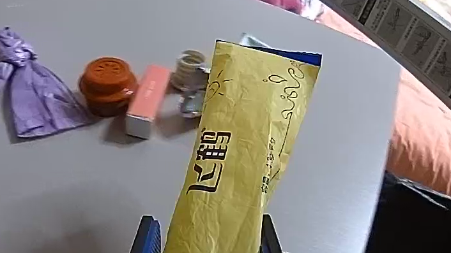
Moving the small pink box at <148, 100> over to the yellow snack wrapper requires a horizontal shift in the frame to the right.
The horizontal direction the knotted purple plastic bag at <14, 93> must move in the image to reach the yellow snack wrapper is right.
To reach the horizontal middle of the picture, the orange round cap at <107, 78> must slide right.
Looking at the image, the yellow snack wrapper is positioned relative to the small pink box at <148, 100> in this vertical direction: down.
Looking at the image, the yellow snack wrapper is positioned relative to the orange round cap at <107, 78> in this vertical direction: down.
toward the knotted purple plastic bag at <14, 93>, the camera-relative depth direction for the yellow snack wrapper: farther
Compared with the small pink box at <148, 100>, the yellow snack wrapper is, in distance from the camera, closer.
